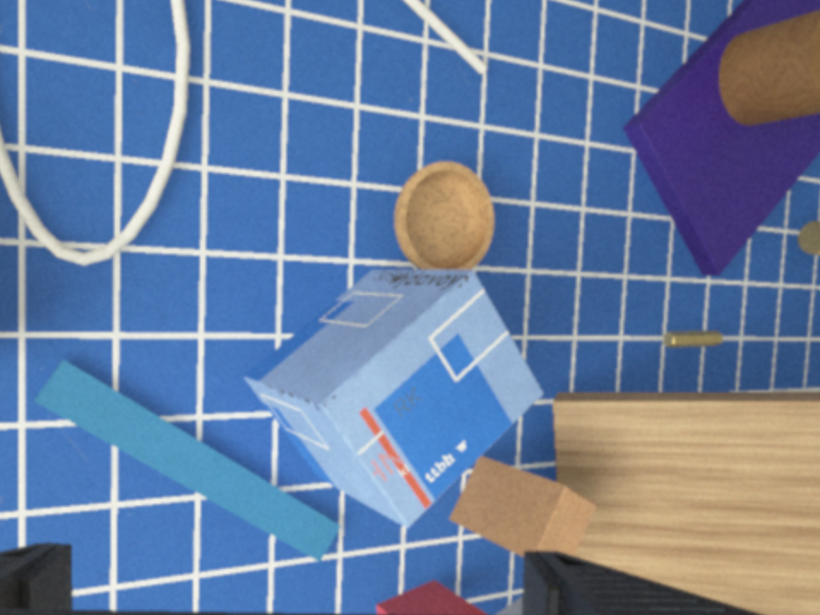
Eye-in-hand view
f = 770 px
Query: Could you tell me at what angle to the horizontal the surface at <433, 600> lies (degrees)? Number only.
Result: 90
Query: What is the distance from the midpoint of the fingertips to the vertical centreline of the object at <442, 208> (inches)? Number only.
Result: 6
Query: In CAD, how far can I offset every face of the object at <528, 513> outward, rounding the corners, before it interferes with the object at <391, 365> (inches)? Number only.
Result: 2
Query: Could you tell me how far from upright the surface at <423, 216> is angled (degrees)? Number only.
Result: 90
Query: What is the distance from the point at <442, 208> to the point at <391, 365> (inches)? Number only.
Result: 5
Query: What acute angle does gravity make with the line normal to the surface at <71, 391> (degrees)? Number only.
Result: 0
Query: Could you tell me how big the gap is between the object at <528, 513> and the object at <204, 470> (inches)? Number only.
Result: 2
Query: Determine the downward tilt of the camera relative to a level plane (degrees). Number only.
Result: 59
